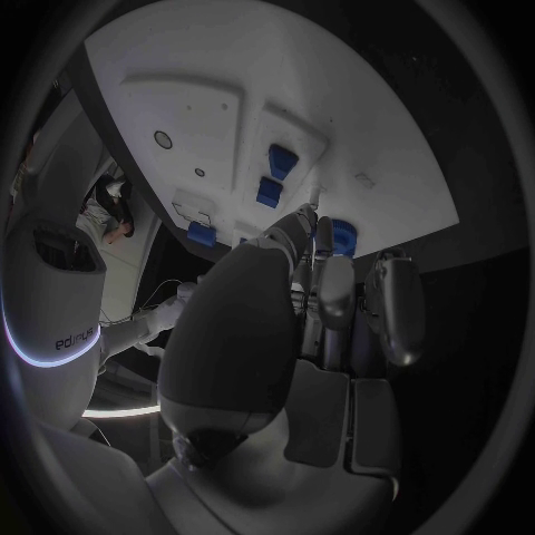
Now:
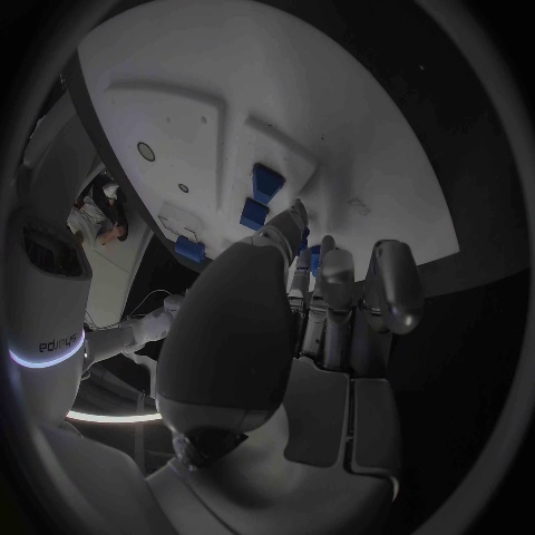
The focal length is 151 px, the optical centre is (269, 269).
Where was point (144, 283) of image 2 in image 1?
[153, 276]
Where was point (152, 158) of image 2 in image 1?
[169, 146]
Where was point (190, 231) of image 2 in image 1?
[203, 214]
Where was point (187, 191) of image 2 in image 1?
[203, 175]
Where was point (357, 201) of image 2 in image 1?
[362, 175]
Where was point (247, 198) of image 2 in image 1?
[263, 177]
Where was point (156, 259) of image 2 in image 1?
[164, 251]
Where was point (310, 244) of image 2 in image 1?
[320, 219]
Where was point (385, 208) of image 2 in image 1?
[388, 181]
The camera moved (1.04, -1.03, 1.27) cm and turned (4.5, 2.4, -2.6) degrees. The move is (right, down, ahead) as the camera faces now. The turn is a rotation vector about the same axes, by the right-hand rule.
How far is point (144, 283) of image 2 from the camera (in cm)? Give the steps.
Match in image 1: (153, 276)
Lens distortion: too large to triangulate
Estimated depth ≈ 104.0 cm
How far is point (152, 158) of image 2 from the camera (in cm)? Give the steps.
Match in image 1: (169, 146)
Lens distortion: too large to triangulate
Estimated depth ≈ 10.5 cm
